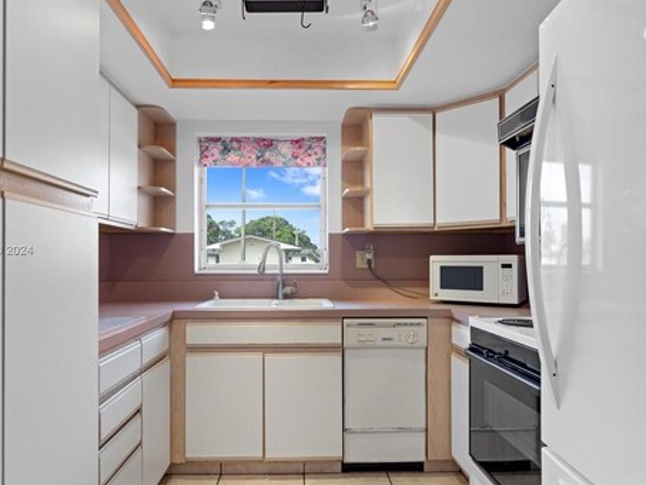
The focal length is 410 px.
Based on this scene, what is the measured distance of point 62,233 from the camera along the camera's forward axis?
3.34ft

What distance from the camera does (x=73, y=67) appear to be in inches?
41.9

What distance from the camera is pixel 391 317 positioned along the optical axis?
7.37ft

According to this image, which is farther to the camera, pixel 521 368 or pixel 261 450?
pixel 261 450

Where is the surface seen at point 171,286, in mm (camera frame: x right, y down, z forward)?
(-1051, 303, 2790)

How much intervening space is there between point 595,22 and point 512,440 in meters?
1.32

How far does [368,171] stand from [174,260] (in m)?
1.45

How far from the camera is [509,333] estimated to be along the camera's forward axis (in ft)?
4.93

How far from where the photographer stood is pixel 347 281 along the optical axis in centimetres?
287

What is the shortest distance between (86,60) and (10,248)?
2.00ft

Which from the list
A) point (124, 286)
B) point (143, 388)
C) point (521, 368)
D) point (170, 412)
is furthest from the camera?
point (124, 286)

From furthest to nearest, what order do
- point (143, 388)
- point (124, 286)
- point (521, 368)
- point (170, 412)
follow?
point (124, 286) > point (170, 412) > point (143, 388) > point (521, 368)

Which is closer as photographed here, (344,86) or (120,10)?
(120,10)

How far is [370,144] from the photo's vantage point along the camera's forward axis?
8.51ft

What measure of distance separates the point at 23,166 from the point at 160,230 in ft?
5.92

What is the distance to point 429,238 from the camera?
9.47 ft

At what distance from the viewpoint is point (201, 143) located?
9.40 feet

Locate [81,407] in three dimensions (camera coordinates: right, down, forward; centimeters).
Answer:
(-67, 46, 110)

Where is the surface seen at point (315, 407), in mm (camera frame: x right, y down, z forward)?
(-43, 899, 2213)

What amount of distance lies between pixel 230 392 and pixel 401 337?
0.98 meters

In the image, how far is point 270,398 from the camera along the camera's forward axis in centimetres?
220

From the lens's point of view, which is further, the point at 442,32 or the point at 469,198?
the point at 469,198

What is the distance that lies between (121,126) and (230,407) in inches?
64.3
